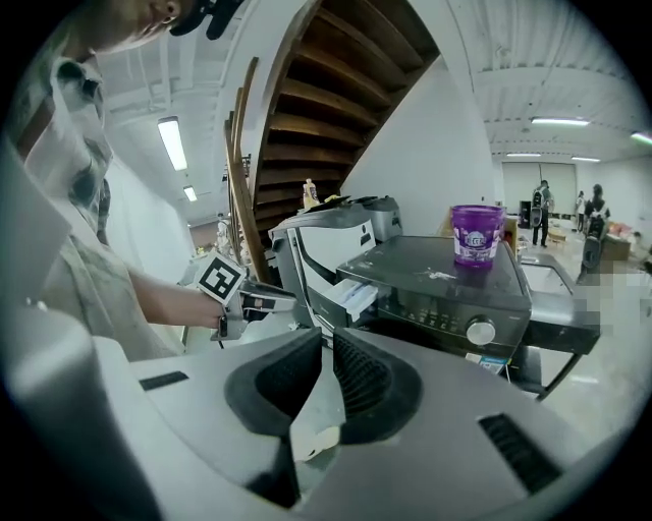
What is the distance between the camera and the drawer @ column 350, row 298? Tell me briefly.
About 496 mm.
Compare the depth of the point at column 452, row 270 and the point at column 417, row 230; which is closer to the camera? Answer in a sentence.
The point at column 452, row 270 is closer to the camera.
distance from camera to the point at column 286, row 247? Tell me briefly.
1043 mm or so.
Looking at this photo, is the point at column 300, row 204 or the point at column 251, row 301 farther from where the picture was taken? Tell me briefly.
The point at column 300, row 204 is more distant.
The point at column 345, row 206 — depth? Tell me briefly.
924 mm or so.
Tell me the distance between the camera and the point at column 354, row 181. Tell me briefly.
2053 mm.
